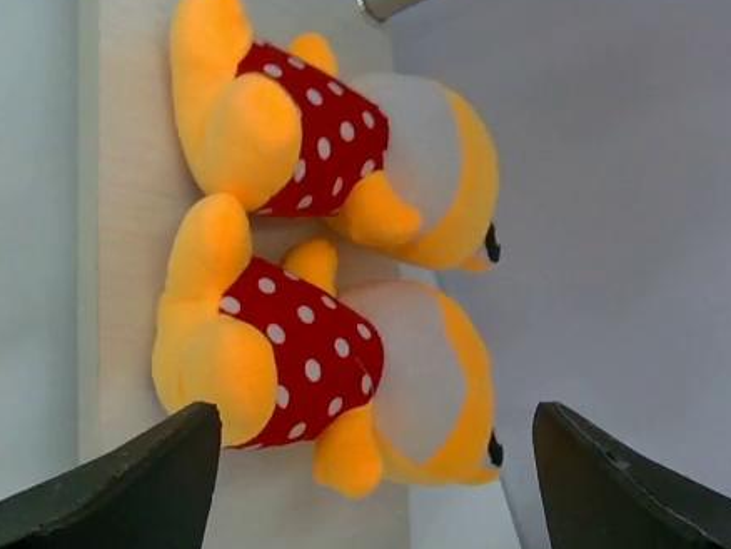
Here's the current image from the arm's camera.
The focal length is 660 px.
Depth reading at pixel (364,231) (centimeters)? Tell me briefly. Relative to the camera, pixel (364,231) sits at a depth of 31.3 centimetres.
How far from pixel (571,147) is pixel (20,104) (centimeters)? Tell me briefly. From pixel (20,104) to pixel (571,147) it is 35.8 centimetres.
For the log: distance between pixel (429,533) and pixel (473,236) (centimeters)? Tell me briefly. The Euclidean distance from pixel (429,533) to pixel (473,236) measures 28.4 centimetres.
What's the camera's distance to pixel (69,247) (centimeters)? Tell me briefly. The camera is separated from pixel (69,247) by 31.9 centimetres.
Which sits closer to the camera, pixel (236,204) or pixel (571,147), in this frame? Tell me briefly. Of pixel (236,204) and pixel (571,147), the camera is closer to pixel (236,204).
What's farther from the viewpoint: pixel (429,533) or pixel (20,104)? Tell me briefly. Between pixel (429,533) and pixel (20,104), the greater distance from the camera belongs to pixel (429,533).
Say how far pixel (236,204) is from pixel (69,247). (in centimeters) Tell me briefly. The straight-line distance between pixel (236,204) and pixel (69,247) is 11.7 centimetres.
